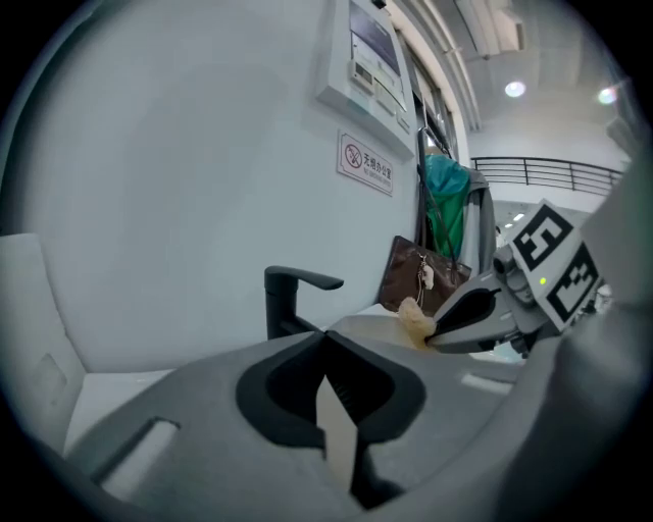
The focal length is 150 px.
pixel (433, 285)/the sponge at (414, 318) farther from lens ... pixel (433, 285)
pixel (346, 267) depth ... 39.3 cm
pixel (424, 213) camera distance ... 51.9 cm
pixel (448, 265) range from camera ... 47.5 cm
distance pixel (424, 213) to the sponge at (414, 318) ... 51.3 cm
pixel (185, 297) to pixel (366, 268) straight line ... 42.7 cm
3D dist pixel (448, 265) to pixel (346, 267) ... 40.1 cm
